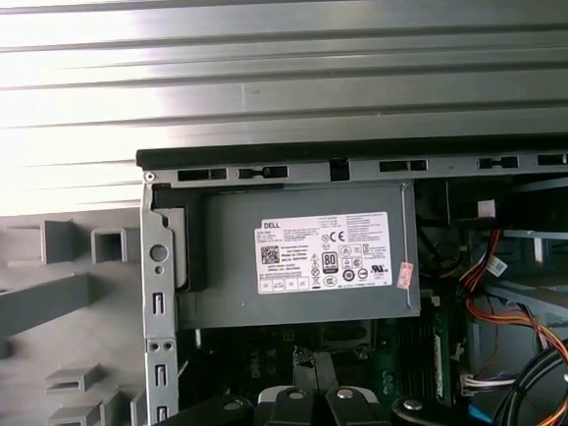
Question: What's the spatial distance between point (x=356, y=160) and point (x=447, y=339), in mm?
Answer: 203mm

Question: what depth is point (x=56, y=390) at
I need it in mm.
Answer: 347mm

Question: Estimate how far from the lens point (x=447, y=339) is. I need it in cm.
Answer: 32.7cm

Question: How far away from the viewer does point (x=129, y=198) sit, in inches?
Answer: 15.1in

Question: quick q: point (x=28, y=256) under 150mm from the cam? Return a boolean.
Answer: false

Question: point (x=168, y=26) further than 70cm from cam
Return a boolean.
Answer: false

